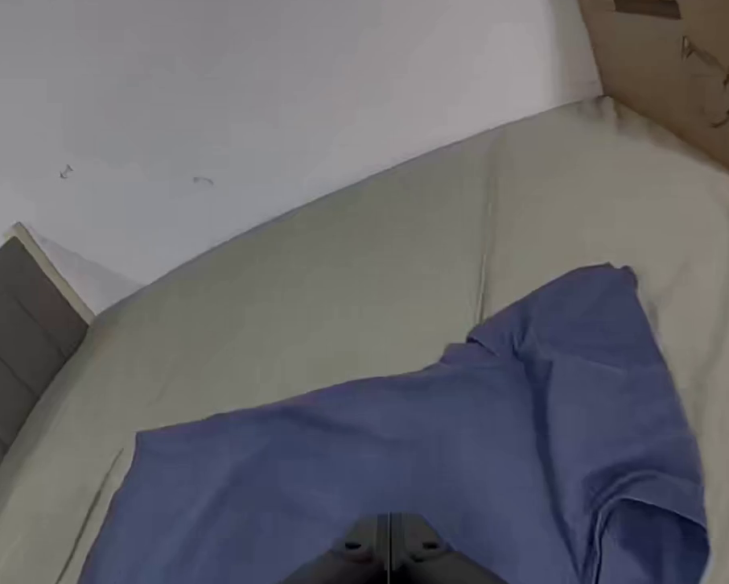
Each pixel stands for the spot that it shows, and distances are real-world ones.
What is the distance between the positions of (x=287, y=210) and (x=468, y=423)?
0.841m

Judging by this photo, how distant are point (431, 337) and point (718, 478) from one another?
303 mm

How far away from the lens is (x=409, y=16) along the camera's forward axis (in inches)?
32.66

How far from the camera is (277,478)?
0.389 metres

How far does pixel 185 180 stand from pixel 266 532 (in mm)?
914

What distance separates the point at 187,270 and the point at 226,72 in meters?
0.489

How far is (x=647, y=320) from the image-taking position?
0.341 meters

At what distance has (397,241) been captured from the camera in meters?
0.677

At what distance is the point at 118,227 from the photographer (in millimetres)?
1114

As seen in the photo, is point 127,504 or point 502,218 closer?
point 127,504

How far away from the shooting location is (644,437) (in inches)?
10.09

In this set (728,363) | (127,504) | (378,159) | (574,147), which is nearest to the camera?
(728,363)

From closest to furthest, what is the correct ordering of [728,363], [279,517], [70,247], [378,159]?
[728,363] < [279,517] < [378,159] < [70,247]

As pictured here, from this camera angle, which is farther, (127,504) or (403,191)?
(403,191)

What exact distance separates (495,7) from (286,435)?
0.890 meters

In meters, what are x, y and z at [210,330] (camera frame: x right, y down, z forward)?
(-0.257, 0.061, 0.730)

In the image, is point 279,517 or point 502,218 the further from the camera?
point 502,218

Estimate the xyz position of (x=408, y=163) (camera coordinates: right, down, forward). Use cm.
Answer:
(9.3, -28.0, 96.3)

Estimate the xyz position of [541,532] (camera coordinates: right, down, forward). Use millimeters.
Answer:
(111, 149, 244)

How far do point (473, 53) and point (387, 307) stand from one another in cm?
64.2

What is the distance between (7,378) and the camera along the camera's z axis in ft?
2.953

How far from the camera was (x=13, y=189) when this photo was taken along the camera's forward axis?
1.045 metres

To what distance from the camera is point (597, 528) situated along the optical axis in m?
0.222
